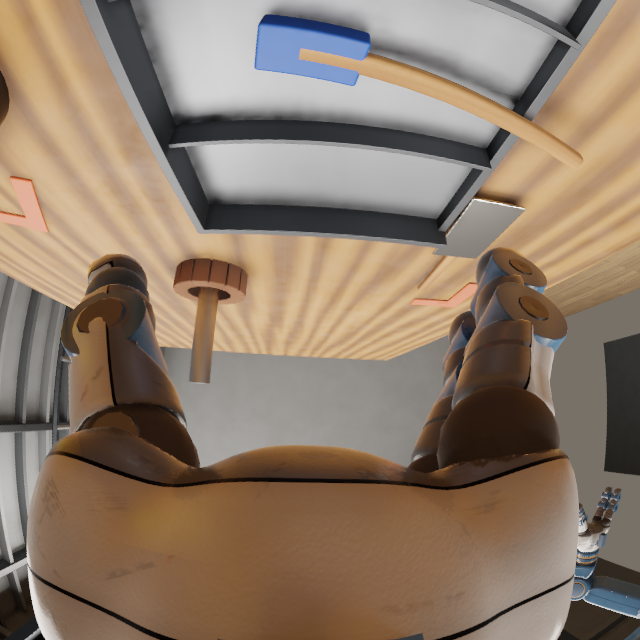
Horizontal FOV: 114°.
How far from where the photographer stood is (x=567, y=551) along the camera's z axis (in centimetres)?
2.8

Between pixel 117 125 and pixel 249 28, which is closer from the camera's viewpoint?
pixel 249 28

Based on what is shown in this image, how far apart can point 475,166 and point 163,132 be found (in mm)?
211

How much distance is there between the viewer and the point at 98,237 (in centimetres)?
34.9

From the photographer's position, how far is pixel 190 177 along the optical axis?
22.7cm

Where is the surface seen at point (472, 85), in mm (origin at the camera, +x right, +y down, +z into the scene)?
(91, -140, 140)

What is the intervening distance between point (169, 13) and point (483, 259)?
0.19 metres

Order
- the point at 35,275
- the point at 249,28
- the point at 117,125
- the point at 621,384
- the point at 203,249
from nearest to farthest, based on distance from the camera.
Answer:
the point at 249,28 → the point at 117,125 → the point at 203,249 → the point at 35,275 → the point at 621,384

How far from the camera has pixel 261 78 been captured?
15.0 centimetres

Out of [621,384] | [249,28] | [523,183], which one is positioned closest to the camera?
[249,28]

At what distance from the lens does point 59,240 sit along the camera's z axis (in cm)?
34.5

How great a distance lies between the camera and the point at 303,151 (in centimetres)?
21.6

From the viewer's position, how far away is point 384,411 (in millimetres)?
3557

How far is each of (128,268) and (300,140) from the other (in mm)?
137

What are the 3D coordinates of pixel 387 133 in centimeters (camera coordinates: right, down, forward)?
(4.5, -12.5, 18.6)

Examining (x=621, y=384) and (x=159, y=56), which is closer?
(x=159, y=56)

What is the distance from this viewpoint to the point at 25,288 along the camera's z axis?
1.82 m

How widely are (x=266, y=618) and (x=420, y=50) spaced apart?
0.689 ft

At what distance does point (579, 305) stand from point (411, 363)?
7.601ft

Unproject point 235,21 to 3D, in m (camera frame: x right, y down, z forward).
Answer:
(-0.043, -0.153, 0.109)

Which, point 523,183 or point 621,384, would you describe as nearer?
point 523,183

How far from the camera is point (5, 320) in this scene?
60.10 inches

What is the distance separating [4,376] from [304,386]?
300.5 centimetres
